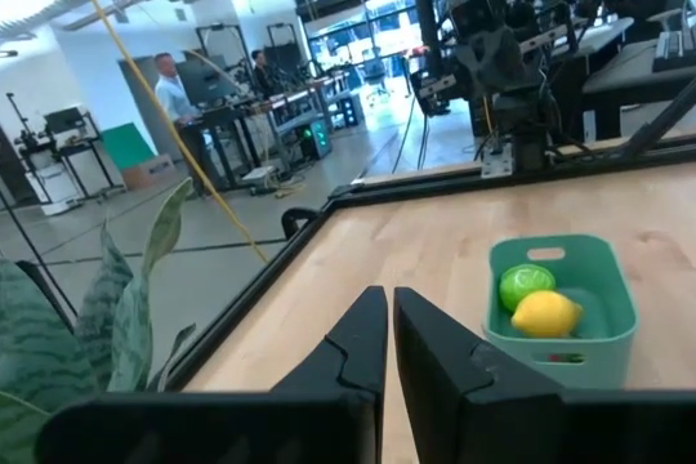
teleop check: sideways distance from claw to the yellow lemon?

From here, 0.142 m right.

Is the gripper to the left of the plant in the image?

no

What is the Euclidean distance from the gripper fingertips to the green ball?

0.301 m away.

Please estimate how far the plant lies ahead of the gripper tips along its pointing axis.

0.058 m along the approach axis.

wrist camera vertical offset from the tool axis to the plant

You need 0.063 m down.

